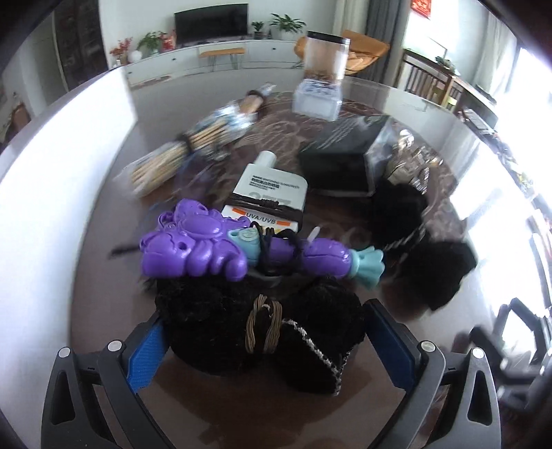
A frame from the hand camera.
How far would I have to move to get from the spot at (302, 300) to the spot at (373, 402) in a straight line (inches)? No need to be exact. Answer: They're about 3 inches apart.
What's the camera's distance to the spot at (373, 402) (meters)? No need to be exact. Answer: Depth: 0.09 meters.
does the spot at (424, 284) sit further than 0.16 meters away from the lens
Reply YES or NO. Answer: NO
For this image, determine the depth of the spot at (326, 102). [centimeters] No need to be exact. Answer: That's 23 centimeters.
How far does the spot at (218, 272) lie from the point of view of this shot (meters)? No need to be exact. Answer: Looks like 0.09 meters.
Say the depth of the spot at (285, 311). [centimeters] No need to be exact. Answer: Somewhere near 9 centimeters.
